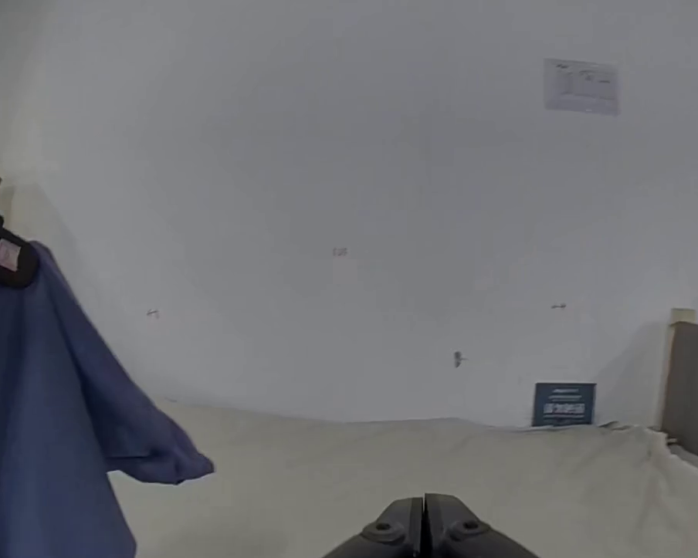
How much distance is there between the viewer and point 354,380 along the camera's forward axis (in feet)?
4.014

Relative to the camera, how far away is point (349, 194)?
1221mm

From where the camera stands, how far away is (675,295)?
3.275 ft

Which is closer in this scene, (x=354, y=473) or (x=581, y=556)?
(x=581, y=556)

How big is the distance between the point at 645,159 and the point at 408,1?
0.847m

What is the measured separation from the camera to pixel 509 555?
68 millimetres

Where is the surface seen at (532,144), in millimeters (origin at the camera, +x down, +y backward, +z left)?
(-378, -1097, -489)

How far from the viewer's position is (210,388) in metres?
1.337

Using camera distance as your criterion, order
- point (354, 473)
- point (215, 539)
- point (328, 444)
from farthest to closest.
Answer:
point (328, 444) > point (354, 473) > point (215, 539)

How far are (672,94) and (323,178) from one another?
1073 mm

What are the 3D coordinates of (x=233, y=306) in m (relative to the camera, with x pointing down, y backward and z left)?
(0.080, -1.313, 0.352)

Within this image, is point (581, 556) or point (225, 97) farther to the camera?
point (225, 97)

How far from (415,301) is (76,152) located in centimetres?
140.9

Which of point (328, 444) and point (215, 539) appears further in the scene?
point (328, 444)

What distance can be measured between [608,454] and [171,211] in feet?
4.650

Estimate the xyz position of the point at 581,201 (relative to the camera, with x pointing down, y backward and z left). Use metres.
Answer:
(-0.223, -1.067, -0.624)

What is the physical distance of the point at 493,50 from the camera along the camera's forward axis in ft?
3.654

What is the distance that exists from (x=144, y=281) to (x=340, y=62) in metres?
0.927

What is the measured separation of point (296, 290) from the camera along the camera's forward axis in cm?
126.3

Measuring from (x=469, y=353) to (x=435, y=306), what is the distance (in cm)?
16.0

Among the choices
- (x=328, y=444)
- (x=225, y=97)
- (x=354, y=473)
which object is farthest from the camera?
(x=225, y=97)

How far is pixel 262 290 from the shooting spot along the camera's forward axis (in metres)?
1.289

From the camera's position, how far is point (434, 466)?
84.4 cm
